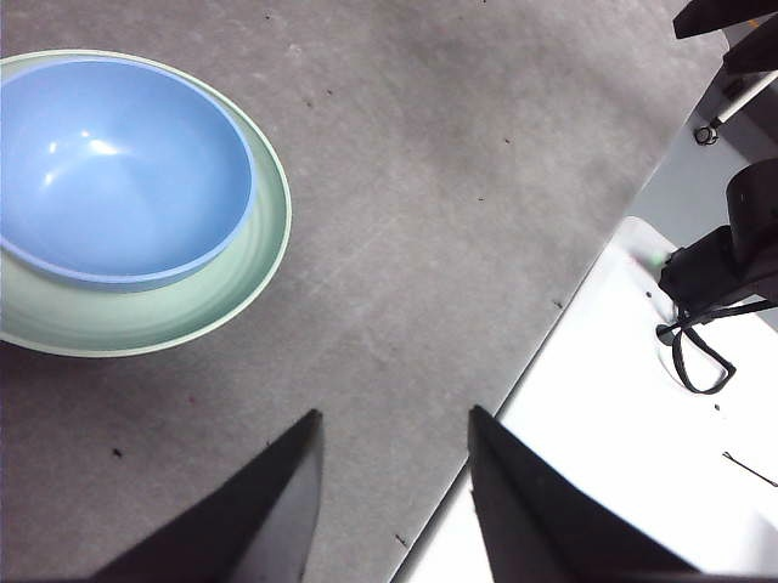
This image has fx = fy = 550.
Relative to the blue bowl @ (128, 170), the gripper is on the right.
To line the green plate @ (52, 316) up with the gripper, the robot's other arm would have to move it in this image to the right.
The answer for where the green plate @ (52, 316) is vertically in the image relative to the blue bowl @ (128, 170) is down.
